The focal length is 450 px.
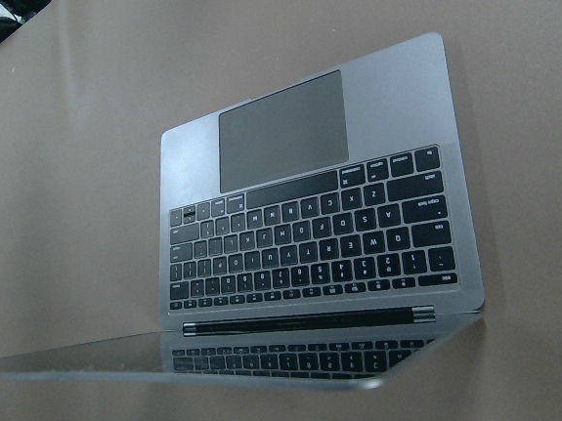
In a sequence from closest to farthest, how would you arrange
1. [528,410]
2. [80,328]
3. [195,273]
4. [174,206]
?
[528,410], [195,273], [174,206], [80,328]

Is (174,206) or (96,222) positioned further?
(96,222)

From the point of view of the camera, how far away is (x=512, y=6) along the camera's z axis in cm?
32.9

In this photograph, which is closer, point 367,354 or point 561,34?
point 367,354

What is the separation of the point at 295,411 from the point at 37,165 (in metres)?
0.511

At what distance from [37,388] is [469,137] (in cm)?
56.2

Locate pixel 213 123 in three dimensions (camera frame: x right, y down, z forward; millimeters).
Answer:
(-69, -89, 461)

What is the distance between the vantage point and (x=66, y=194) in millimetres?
595

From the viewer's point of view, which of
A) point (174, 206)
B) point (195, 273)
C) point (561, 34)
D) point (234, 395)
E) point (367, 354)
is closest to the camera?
point (367, 354)

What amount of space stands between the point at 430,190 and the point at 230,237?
18.6 cm

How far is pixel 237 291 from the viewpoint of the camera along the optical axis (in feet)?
1.334

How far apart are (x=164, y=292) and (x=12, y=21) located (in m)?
0.622

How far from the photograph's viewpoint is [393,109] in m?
0.355

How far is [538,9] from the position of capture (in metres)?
0.319

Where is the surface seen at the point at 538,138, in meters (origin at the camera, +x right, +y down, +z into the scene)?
(0.173, -0.049, 0.304)

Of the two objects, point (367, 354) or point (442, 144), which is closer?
point (367, 354)

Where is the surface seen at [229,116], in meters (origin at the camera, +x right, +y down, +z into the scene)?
(-0.052, -0.094, 0.450)

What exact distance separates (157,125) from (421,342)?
0.405 metres

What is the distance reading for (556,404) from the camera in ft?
0.896

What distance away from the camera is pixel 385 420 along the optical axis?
326mm

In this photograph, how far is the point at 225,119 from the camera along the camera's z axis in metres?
0.453

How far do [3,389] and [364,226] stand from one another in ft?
1.784

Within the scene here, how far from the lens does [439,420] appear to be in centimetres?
30.7
